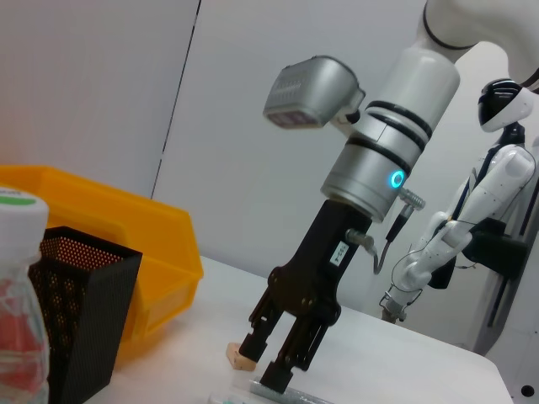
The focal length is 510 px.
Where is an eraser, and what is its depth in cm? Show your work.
Position in the image: (242, 357)
Edges: (227, 345), (250, 372)
Size in pixels = √((250 − 227)² + (372 − 345)²) = 35 px
Actual size ≈ 3.7 cm
Depth = focal length × actual size / size in pixels = 510 × 3.7 / 35 = 53.9 cm
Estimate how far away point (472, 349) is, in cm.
204.2
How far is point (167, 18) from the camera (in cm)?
78.8
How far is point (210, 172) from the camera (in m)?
0.871
